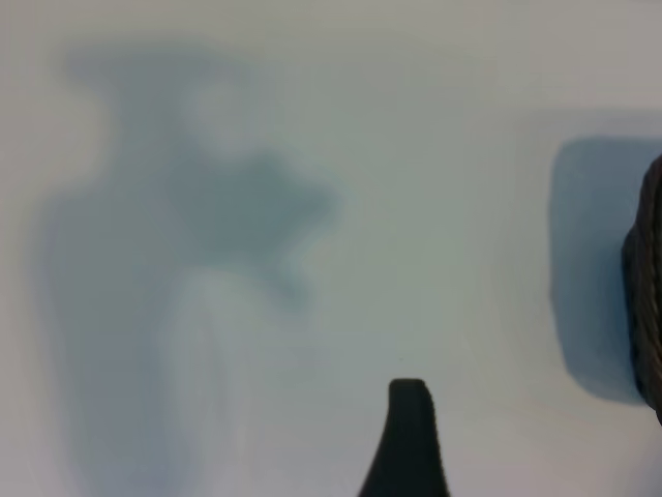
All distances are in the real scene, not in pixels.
How far are the spot at pixel (130, 337) and the spot at pixel (563, 225) from each other?
Answer:
36 centimeters
What is the direct line distance between the spot at pixel (129, 211) and the spot at pixel (520, 154)?
Answer:
32 centimeters
What distance is the spot at pixel (520, 154) from the camera at?
Answer:
45 centimeters
I'd like to know the distance between the spot at pixel (625, 422) and the spot at pixel (111, 354).
Answer:
40 centimeters
Let me know the depth of the spot at pixel (563, 225).
Answer:
44 centimeters
